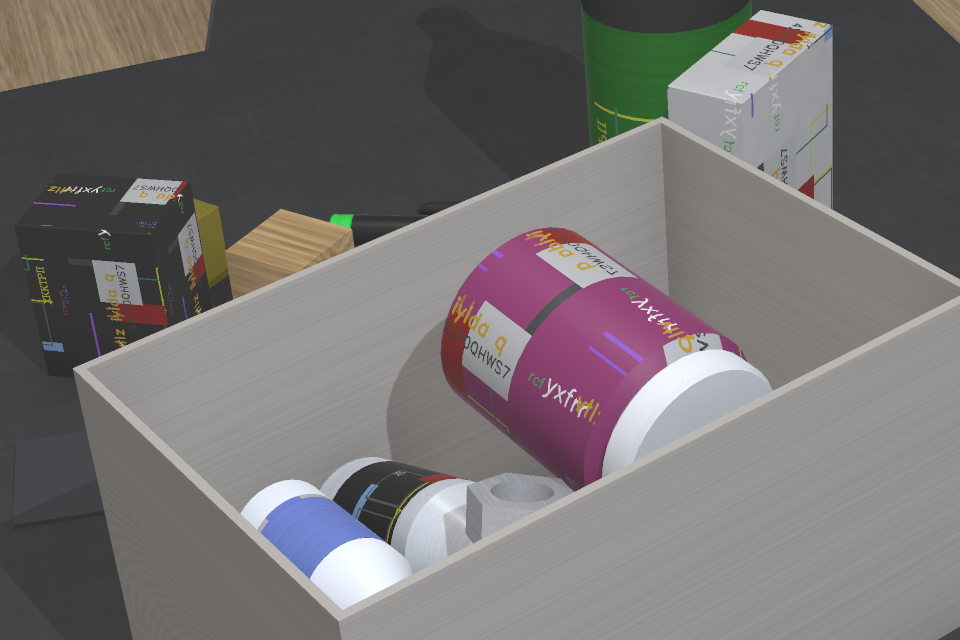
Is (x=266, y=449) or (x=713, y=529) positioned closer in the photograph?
(x=713, y=529)

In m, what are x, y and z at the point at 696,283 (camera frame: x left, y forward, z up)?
(-0.101, 1.056, 0.017)

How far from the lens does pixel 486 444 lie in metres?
1.050

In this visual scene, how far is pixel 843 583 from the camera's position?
91.9cm

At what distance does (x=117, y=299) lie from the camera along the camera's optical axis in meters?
1.164

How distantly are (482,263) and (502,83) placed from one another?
0.540 metres

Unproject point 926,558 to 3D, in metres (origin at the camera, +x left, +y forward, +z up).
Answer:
(-0.186, 0.946, -0.099)

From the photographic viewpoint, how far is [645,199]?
41.11 inches

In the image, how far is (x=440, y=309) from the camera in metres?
0.998

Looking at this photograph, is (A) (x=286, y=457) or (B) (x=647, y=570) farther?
(A) (x=286, y=457)

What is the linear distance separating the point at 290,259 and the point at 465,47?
34.6 centimetres

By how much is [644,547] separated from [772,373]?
21.7cm

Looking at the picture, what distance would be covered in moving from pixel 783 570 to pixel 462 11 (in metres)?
0.727

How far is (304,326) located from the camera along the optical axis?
957 millimetres

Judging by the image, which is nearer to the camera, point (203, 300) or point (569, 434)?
point (569, 434)

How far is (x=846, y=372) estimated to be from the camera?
0.863 metres

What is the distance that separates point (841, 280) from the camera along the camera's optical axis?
0.960 m
